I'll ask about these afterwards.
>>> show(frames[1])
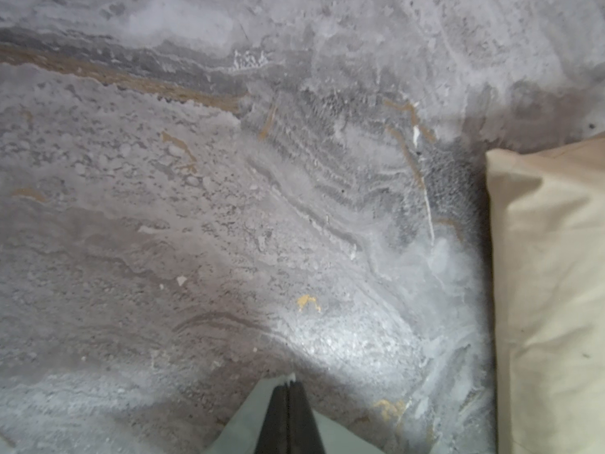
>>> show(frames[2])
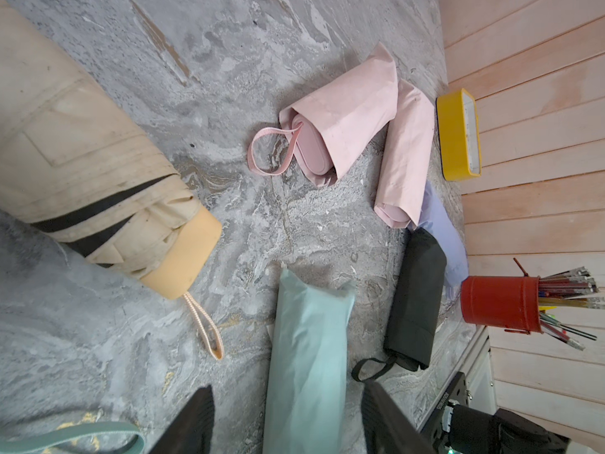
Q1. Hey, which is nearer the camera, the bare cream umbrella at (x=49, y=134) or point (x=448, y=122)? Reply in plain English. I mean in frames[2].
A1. The bare cream umbrella at (x=49, y=134) is the nearer one.

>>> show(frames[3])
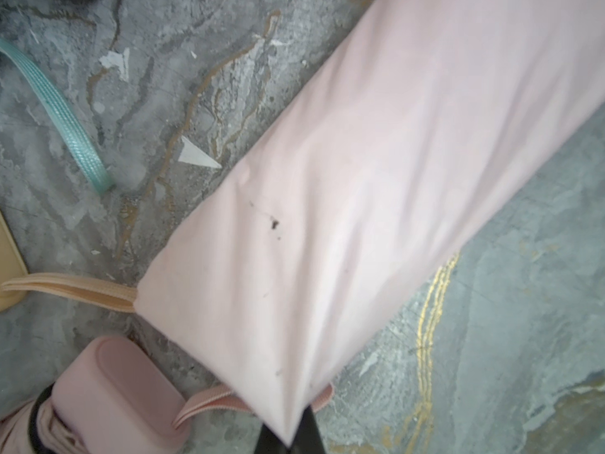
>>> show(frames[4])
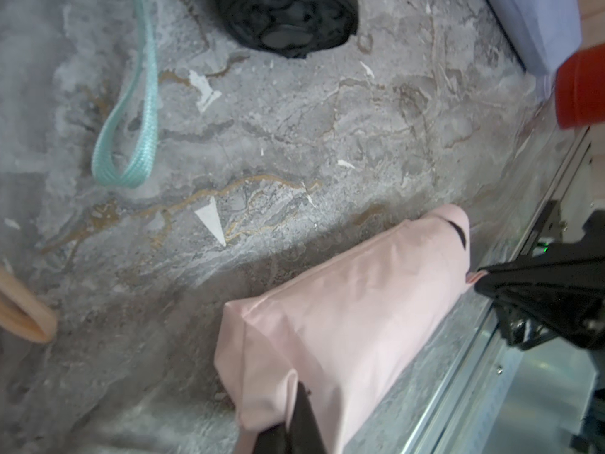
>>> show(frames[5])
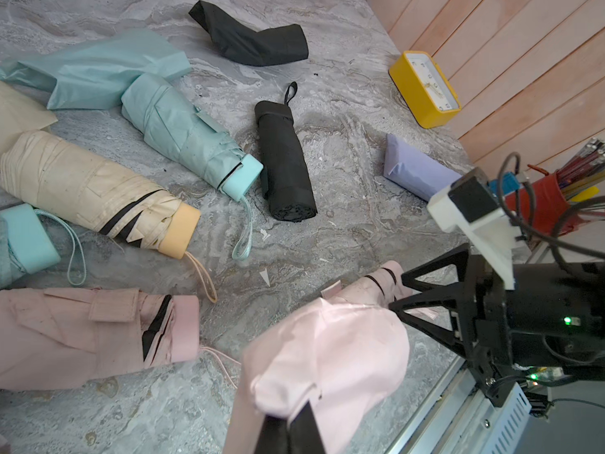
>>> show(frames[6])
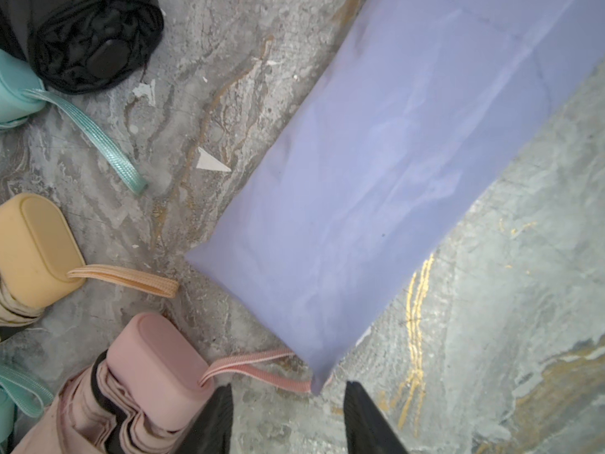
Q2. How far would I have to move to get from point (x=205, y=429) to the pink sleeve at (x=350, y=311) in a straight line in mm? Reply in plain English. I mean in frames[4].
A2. That's roughly 80 millimetres.

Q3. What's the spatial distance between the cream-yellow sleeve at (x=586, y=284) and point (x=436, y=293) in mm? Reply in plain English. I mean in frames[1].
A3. About 50 millimetres, straight-line.

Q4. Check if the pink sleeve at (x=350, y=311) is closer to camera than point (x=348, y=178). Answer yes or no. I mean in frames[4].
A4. Yes.

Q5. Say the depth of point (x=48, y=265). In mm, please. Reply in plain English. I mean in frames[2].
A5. Roughly 128 millimetres from the viewpoint.

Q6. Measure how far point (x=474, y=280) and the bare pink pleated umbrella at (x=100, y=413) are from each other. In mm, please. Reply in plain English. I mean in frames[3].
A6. approx 152 millimetres

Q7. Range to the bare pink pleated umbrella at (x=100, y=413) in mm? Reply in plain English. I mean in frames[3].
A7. 95 millimetres or so.

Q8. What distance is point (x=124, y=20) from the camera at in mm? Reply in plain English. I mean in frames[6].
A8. That's 119 millimetres.

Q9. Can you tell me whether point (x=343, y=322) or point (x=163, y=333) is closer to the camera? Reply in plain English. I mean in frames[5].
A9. Closer: point (x=343, y=322)

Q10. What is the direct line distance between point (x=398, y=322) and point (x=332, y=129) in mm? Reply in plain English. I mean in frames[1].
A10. 87 millimetres or so.

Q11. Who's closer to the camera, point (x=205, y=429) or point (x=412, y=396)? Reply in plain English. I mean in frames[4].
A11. Point (x=205, y=429).

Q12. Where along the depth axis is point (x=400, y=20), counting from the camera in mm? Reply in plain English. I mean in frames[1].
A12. Its depth is about 113 millimetres.

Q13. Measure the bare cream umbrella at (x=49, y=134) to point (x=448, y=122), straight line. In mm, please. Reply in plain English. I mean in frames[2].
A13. Around 558 millimetres.

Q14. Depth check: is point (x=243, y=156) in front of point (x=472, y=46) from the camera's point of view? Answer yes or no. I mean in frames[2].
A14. Yes.

